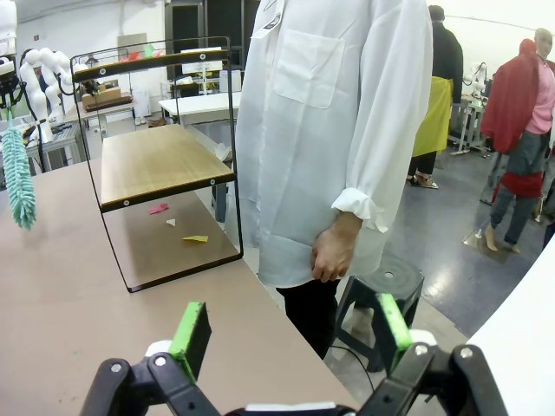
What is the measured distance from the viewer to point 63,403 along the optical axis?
0.274 metres

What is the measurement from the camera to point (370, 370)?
1182 mm

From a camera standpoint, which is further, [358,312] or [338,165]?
[358,312]

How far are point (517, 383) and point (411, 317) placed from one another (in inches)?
40.61

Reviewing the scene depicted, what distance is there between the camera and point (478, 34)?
3.827 metres

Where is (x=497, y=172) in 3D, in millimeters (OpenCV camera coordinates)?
(1995, -405, 2328)

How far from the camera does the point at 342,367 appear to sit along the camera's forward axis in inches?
48.36

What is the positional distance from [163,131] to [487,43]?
18.169 feet

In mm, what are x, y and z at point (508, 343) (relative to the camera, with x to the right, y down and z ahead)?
(350, 192, 353)

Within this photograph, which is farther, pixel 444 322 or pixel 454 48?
pixel 454 48

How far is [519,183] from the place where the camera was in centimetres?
161.5

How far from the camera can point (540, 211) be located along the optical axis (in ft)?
6.962

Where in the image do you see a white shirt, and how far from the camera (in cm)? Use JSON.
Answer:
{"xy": [339, 131], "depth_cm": 55.7}

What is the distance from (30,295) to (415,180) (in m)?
3.023

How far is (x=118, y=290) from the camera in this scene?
1.523 feet

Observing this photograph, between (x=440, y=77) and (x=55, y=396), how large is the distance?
9.395 ft

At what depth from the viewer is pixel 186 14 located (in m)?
5.519

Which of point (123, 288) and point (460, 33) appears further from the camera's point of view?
point (460, 33)
